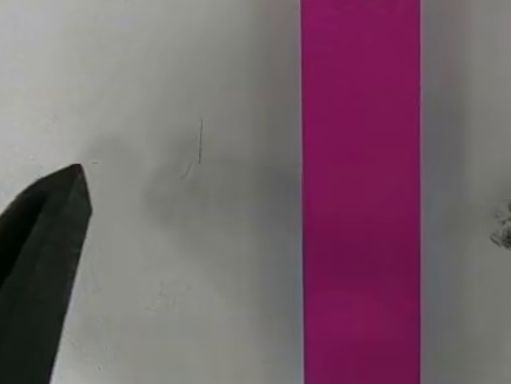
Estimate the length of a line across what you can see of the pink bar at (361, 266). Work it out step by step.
True size ≈ 1.9 cm
Opposite edges: (303, 267), (421, 266)
Apparent size = sqrt((421 - 303)^2 + (267 - 266)^2) = 118 px
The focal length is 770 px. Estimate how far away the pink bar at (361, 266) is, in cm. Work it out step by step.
Depth = focal length * true size / apparent size = 770 * 1.9 / 118 = 12.4 cm
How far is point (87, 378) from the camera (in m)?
0.14
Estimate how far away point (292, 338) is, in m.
0.14
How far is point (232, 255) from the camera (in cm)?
13.9
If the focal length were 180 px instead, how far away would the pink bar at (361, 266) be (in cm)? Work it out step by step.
Depth = focal length * true size / apparent size = 180 * 1.9 / 118 = 2.9 cm
